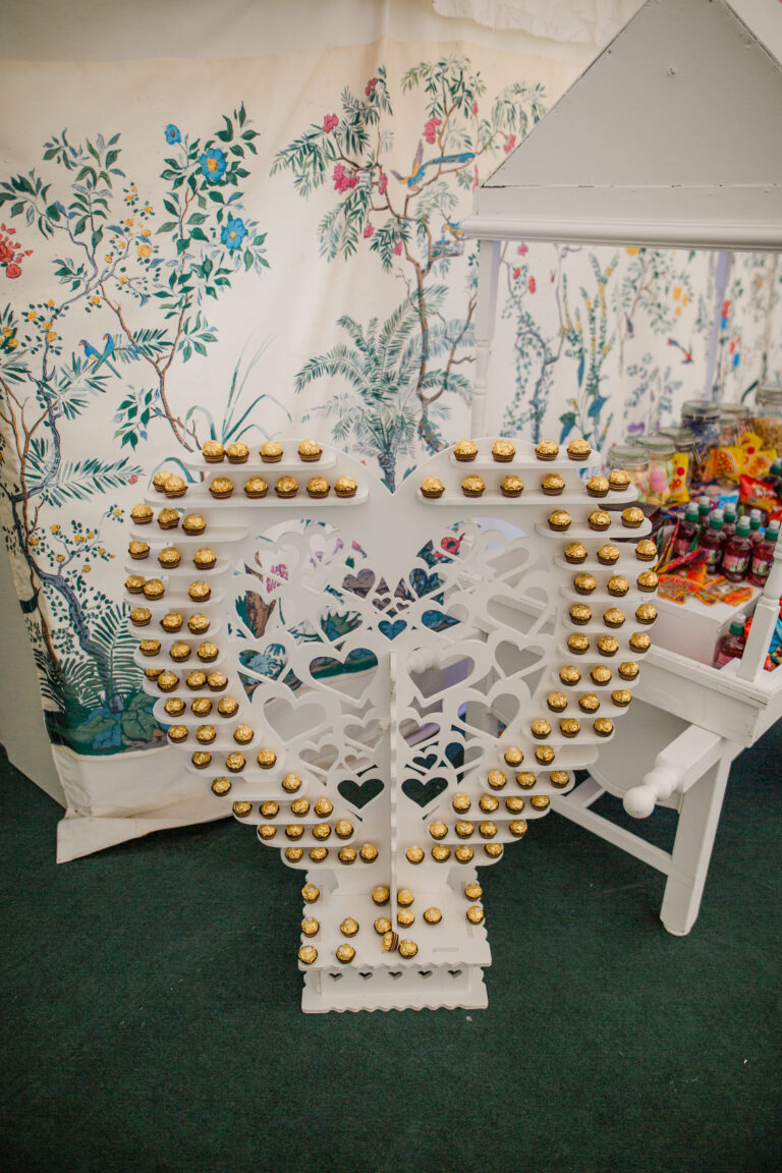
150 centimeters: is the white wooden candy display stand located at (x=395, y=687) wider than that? nope
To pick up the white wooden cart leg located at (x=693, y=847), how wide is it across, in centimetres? The white wooden cart leg located at (x=693, y=847) has a width of 6 centimeters.
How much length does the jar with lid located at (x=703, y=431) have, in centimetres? The actual length of the jar with lid located at (x=703, y=431) is close to 18 centimeters.
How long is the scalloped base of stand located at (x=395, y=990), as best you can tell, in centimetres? Based on the photo, the length of the scalloped base of stand located at (x=395, y=990) is estimated at 30 centimeters.
